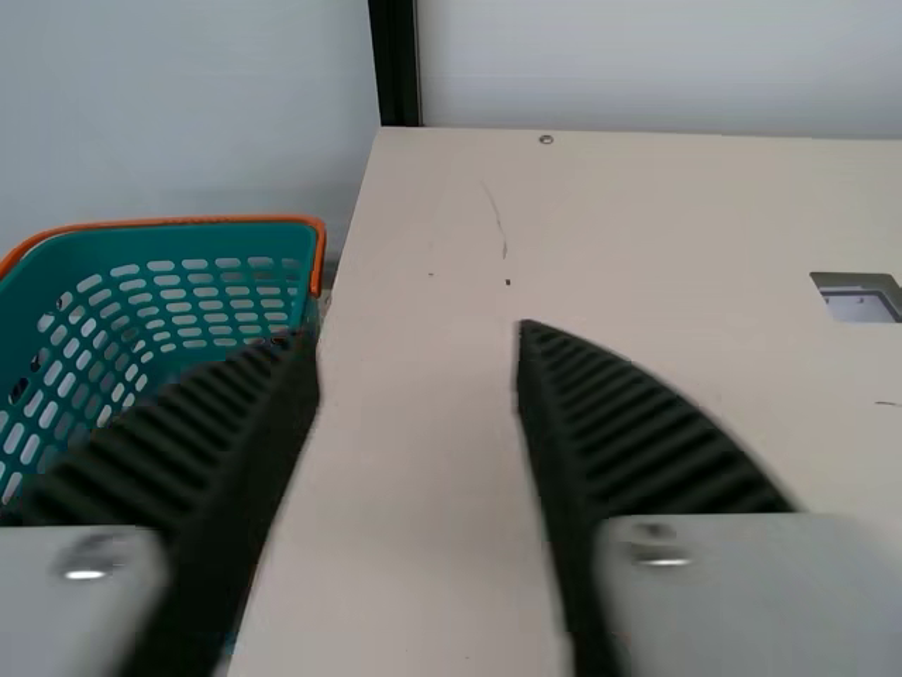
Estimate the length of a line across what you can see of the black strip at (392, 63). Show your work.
Physical size: about 4.1 cm
Edges: (375, 64), (417, 62)
Size in the image = sqrt((417 - 375)^2 + (64 - 62)^2) = 42 px
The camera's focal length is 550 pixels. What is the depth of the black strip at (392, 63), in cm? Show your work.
Distance = focal length * physical size / size in the image = 550 * 4.1 / 42 = 53.7 cm
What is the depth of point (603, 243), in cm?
44.0
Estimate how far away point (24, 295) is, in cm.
46.8
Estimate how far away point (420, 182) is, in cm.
49.7
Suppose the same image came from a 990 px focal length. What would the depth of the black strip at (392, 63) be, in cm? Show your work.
Distance = focal length * physical size / size in the image = 990 * 4.1 / 42 = 96.6 cm
